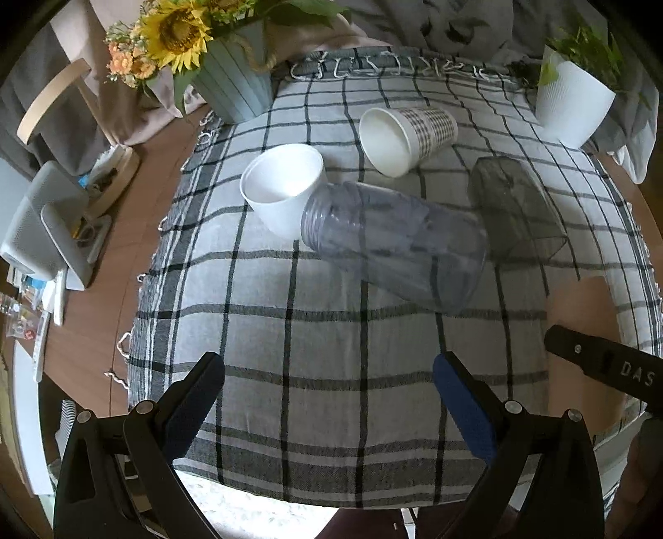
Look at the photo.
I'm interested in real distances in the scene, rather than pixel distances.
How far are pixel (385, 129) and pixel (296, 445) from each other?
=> 10.9 in.
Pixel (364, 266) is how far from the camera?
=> 6.5 in.
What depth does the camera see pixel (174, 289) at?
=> 9.0 in.
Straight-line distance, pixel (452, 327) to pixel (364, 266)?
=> 3.4 in.
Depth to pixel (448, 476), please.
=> 5.2 in.
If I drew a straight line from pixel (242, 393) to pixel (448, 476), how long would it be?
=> 6.9 in.
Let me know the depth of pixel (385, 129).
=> 8.0 in.
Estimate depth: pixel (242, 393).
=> 7.1 in.
